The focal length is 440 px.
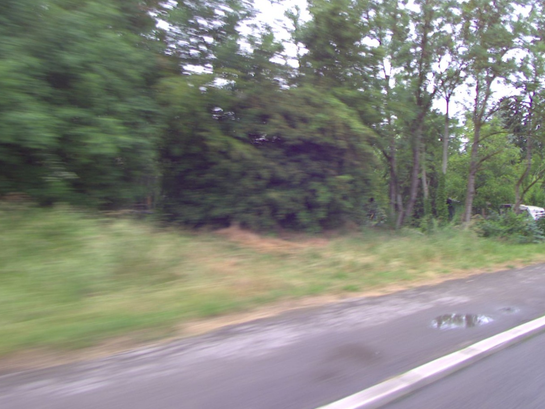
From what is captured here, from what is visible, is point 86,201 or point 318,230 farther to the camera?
point 318,230

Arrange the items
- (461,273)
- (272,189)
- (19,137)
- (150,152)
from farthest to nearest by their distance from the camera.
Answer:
(272,189) → (150,152) → (461,273) → (19,137)

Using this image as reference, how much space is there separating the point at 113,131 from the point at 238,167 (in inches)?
110

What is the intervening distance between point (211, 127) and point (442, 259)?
225 inches

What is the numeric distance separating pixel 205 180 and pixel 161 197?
1.33 meters

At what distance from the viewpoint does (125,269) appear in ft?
19.8

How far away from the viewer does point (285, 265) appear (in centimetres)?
781

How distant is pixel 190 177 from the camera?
10389 millimetres

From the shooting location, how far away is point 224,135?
9.50 metres

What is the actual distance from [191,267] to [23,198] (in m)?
3.80

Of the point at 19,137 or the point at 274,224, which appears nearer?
the point at 19,137

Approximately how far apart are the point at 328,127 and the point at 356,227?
186 inches

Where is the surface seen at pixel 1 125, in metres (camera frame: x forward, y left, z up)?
(7.71, 4.61, 1.29)

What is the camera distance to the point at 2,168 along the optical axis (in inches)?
314

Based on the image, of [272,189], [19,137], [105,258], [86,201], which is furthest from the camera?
[272,189]

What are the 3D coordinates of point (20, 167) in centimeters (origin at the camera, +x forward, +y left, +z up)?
(819, 456, 64)

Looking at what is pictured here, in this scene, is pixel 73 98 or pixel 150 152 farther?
pixel 150 152

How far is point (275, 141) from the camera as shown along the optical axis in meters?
10.4

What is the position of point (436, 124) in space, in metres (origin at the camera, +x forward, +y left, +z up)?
(26.24, -9.84, 4.64)

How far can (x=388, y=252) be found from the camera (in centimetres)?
906

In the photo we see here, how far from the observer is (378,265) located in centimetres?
805

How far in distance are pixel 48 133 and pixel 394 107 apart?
26.4ft

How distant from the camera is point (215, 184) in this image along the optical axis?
10768mm
